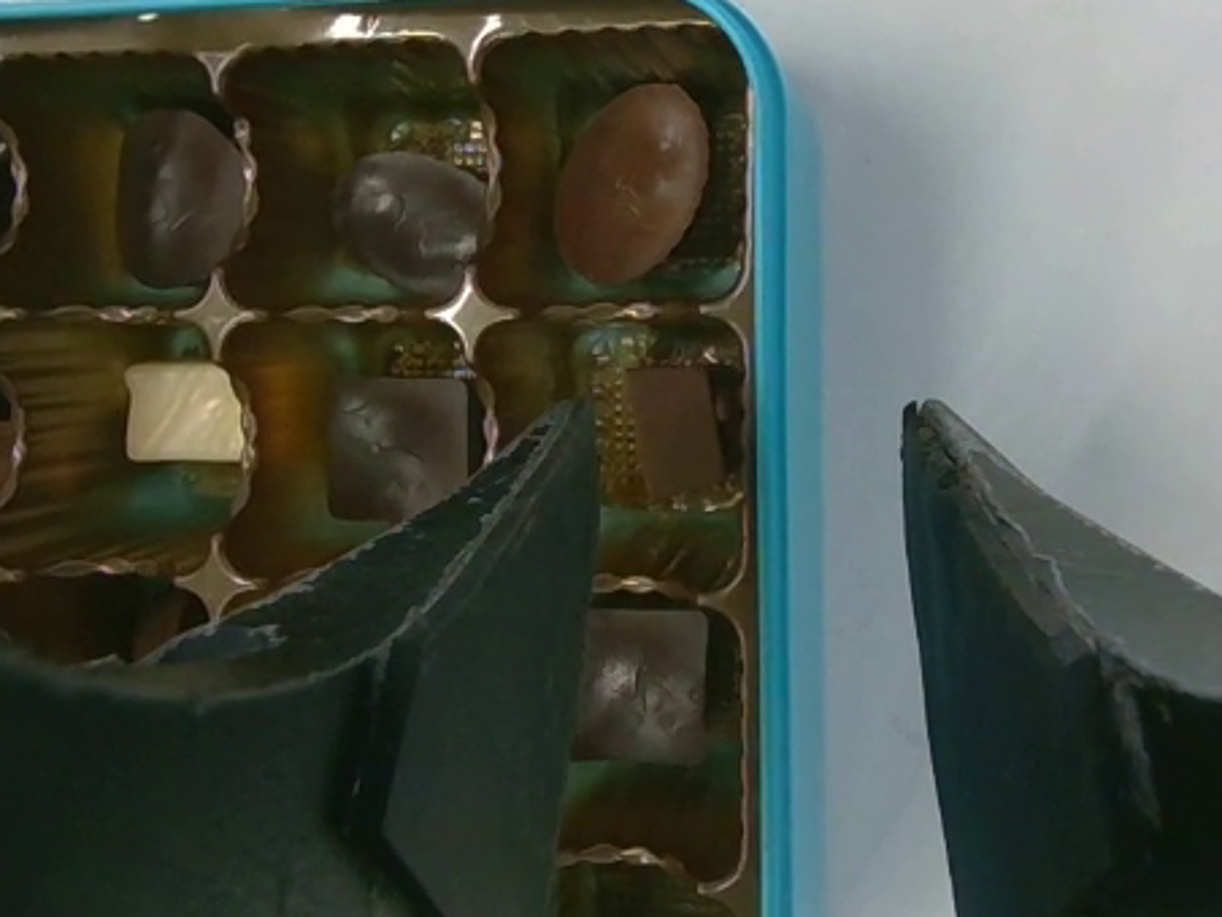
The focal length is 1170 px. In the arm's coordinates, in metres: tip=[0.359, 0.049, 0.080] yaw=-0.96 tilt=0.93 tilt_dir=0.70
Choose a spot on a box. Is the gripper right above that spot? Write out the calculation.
Box: pixel (774, 315)
Where the gripper would land: (763, 412)
Error right in the image ≈ 0.001 m
Error up in the image ≈ 0.014 m
Image right, in the arm's axes = (cos(yaw), sin(yaw)) = (cos(-0.96), sin(-0.96)) = (0.574, -0.819)
Image up, in the arm's axes = (-sin(yaw), cos(yaw)) = (0.819, 0.574)
Move = error right × image right + error up × image up = 0.001 × (0.574, -0.819) + 0.014 × (0.819, 0.574) = (0.012, 0.007) m
Goal = tip + move = (0.359, 0.049) + (0.012, 0.007) = (0.371, 0.056) m
Distance to move = √(0.012² + 0.007²) = 0.014 m
Lined up (within 0.02 m)? 0.014 < 0.02, so yes
